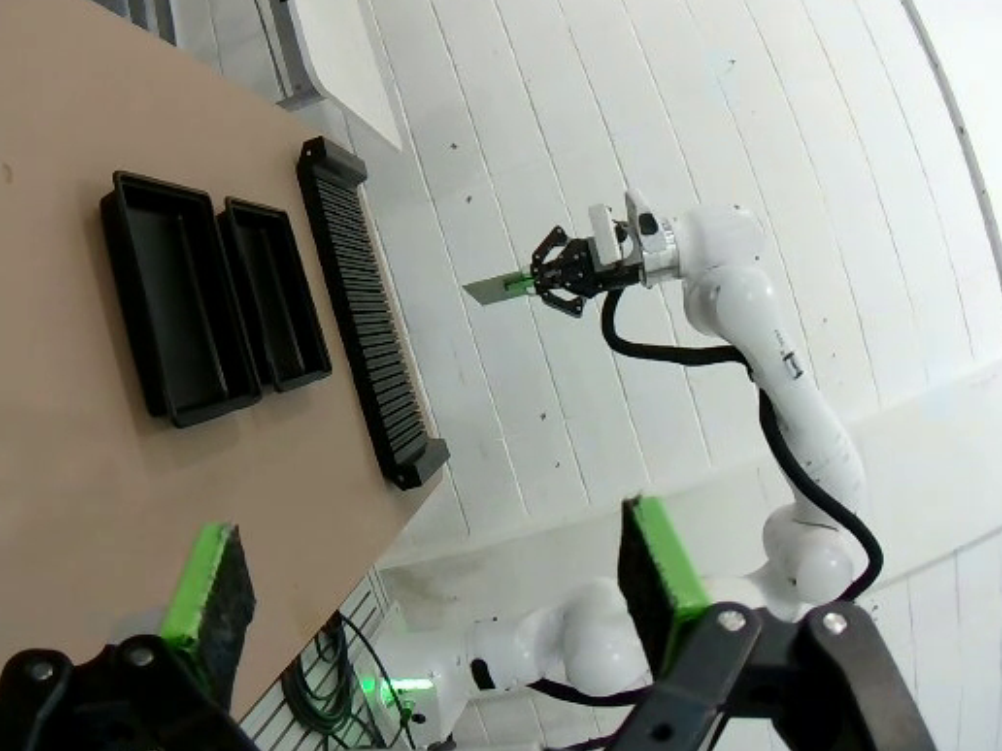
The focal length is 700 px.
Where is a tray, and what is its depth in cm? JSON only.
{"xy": [272, 243], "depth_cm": 74.2}
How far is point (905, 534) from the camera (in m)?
1.695
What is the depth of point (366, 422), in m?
0.883
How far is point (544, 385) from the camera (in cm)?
205.7
